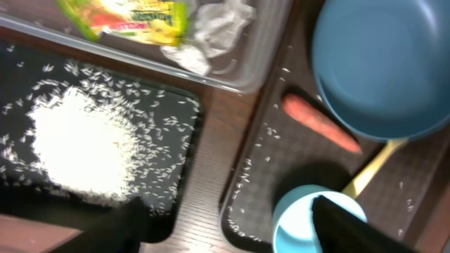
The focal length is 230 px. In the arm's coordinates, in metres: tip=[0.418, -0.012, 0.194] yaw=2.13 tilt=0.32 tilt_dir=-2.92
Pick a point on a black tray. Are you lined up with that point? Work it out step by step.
Black tray: at (33, 199)
Where the gripper would land: (208, 129)
Offset right in the image: about -0.220 m
Offset up in the image: about -0.086 m
Image right, in the arm's axes = (cos(yaw), sin(yaw)) = (cos(2.13), sin(2.13)) = (-0.531, 0.848)
Image up, in the arm's axes = (-sin(yaw), cos(yaw)) = (-0.848, -0.531)
Move = offset right * image right + offset up * image up = -0.220 * (-0.531, 0.848) + (-0.086) * (-0.848, -0.531) = (0.190, -0.141) m
Target = tip + move = (0.418, -0.012) + (0.190, -0.141) = (0.608, -0.153) m
Length of the move = sqrt(0.190^2 + (-0.141)^2) = 0.237 m
Lined up (within 0.02 m)? 0.237 >= 0.02, so no
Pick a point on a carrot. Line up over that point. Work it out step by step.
Carrot: at (297, 107)
Where the gripper would land: (208, 129)
Offset right in the image: about 0.104 m
Offset up in the image: about 0.030 m
Image right, in the arm's axes = (cos(yaw), sin(yaw)) = (cos(2.13), sin(2.13)) = (-0.531, 0.848)
Image up, in the arm's axes = (-sin(yaw), cos(yaw)) = (-0.848, -0.531)
Move = offset right * image right + offset up * image up = 0.104 * (-0.531, 0.848) + 0.030 * (-0.848, -0.531) = (-0.081, 0.072) m
Target = tip + move = (0.418, -0.012) + (-0.081, 0.072) = (0.337, 0.060) m
Length of the move = sqrt((-0.081)^2 + 0.072^2) = 0.108 m
Lined up to begin with (within 0.02 m)? 0.108 >= 0.02, so no
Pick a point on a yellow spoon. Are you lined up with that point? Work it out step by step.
Yellow spoon: at (354, 189)
Where the gripper would land: (208, 129)
Offset right in the image: about 0.199 m
Offset up in the image: about -0.083 m
Image right, in the arm's axes = (cos(yaw), sin(yaw)) = (cos(2.13), sin(2.13)) = (-0.531, 0.848)
Image up, in the arm's axes = (-sin(yaw), cos(yaw)) = (-0.848, -0.531)
Move = offset right * image right + offset up * image up = 0.199 * (-0.531, 0.848) + (-0.083) * (-0.848, -0.531) = (-0.035, 0.213) m
Target = tip + move = (0.418, -0.012) + (-0.035, 0.213) = (0.383, 0.201) m
Length of the move = sqrt((-0.035)^2 + 0.213^2) = 0.216 m
Lined up (within 0.02 m)? 0.216 >= 0.02, so no
